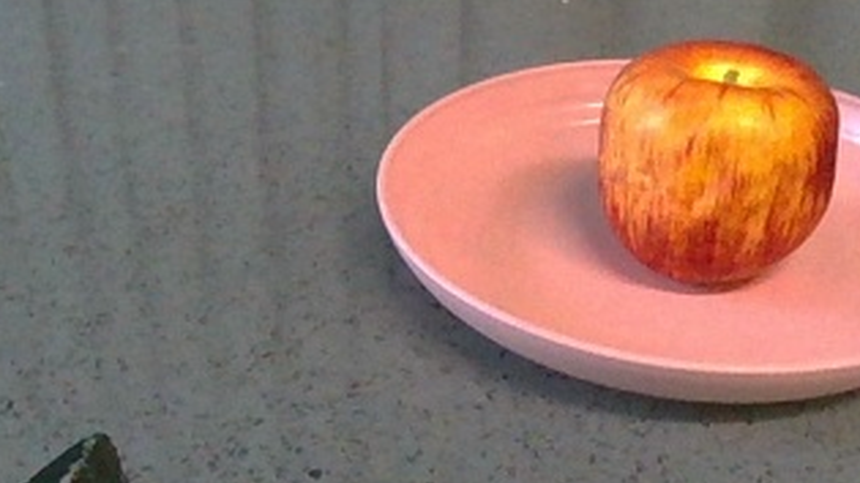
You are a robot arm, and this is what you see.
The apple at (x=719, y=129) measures seven centimetres across.
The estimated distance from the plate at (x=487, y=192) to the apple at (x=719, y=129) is ten centimetres.
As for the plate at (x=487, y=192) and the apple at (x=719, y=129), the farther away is the plate.
